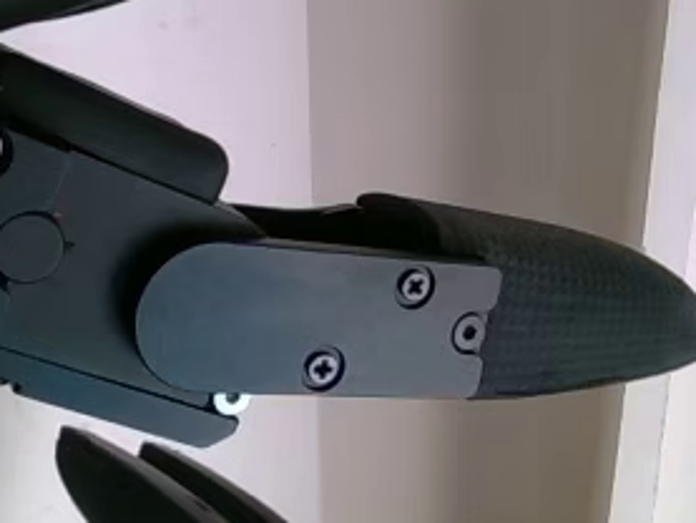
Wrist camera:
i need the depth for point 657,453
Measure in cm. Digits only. 57.0
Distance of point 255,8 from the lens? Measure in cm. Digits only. 43.3
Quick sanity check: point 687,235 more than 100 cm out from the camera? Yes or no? no
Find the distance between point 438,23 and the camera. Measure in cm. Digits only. 49.7
